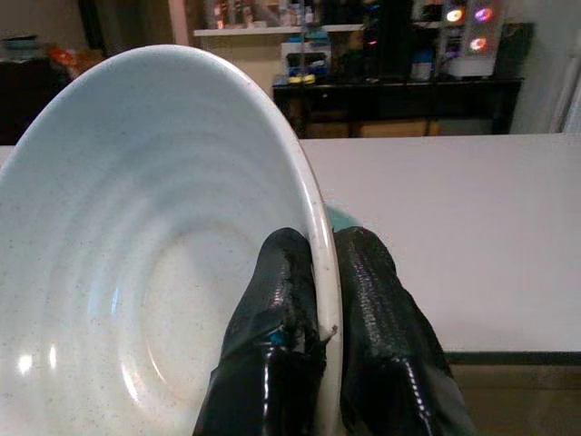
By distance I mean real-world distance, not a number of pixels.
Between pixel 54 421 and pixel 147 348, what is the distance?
3.9 cm

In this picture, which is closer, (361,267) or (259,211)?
(361,267)

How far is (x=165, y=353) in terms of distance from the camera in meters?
0.14

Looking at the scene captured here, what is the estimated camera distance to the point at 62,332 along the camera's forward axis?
147mm

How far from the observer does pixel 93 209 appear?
15.3cm

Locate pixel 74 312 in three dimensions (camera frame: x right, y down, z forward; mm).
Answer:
(-87, 39, 149)

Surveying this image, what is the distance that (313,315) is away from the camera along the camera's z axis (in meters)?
0.06

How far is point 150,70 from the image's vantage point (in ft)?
0.38

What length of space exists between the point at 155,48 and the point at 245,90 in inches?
1.60

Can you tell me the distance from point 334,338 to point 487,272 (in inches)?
14.49

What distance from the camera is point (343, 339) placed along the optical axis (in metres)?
0.07

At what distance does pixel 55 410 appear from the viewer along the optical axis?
0.442 ft

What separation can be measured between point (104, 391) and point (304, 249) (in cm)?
11.1

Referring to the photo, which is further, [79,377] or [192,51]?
[79,377]

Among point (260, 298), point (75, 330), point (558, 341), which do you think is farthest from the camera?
point (558, 341)

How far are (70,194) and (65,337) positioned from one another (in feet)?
0.19

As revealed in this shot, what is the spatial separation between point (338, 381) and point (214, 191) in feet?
0.28

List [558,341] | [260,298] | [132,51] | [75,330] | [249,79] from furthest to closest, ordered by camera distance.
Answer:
[558,341]
[75,330]
[132,51]
[249,79]
[260,298]

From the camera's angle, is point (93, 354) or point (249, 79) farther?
point (93, 354)

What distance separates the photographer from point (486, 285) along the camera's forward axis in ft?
1.16

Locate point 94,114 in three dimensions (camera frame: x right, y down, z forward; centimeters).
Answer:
(-7.2, -3.7, 13.6)

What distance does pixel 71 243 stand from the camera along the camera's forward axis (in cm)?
15.4

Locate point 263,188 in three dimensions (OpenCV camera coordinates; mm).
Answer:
(-8, -8, 111)
